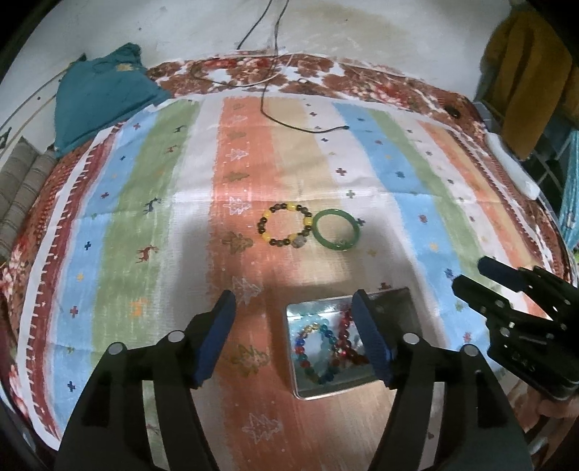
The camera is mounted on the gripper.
camera proximity the surface at (127, 233) vs the surface at (376, 204) ... the surface at (127, 233)
distance from the surface at (250, 291) to the surface at (127, 233) ... 21.6 cm
depth reading for the surface at (300, 341) ... 23.3 cm
measured depth of the surface at (317, 357) ... 22.5 cm
the surface at (355, 124) camera range ... 51.8 cm
